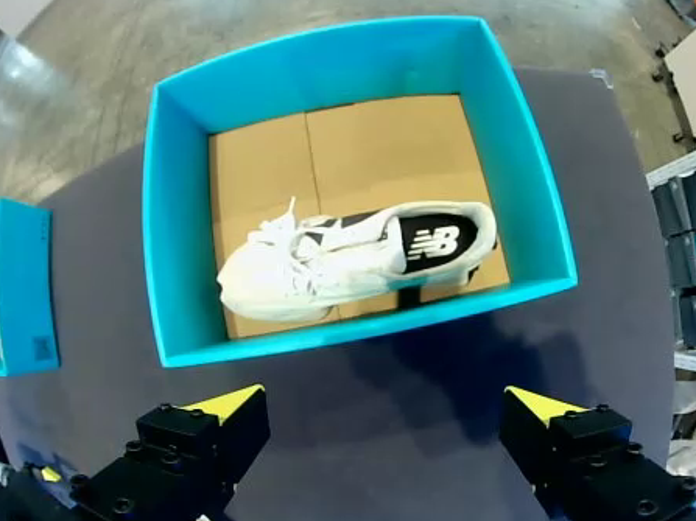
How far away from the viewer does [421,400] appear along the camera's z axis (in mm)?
361

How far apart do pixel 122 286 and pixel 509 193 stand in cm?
54.0

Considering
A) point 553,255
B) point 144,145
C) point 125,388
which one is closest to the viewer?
point 553,255

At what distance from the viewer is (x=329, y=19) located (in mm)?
1339

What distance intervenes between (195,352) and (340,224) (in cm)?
18.2

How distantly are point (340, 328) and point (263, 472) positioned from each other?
283 millimetres

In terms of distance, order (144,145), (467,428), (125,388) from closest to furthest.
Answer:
(467,428) < (125,388) < (144,145)

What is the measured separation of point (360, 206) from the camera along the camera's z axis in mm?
389

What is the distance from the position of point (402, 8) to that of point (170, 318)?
1772 mm

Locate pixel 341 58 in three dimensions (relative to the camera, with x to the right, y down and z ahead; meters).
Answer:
(-0.013, -0.226, 0.317)

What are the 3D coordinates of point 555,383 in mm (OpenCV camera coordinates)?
(269, 162, 346)

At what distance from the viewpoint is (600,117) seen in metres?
0.38

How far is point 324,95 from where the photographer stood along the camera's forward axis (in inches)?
15.01

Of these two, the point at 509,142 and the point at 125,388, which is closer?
the point at 509,142

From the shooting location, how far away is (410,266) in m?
0.34

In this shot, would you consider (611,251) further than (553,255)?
Yes

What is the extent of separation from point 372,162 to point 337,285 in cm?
18.4

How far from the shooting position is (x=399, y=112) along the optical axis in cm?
39.8

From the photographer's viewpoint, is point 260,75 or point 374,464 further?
point 374,464

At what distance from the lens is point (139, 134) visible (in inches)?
53.17

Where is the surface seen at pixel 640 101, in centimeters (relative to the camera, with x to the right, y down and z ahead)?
(166.4, -97.8, 116.4)

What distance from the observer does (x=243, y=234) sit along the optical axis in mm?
396

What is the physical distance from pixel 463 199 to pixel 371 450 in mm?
333
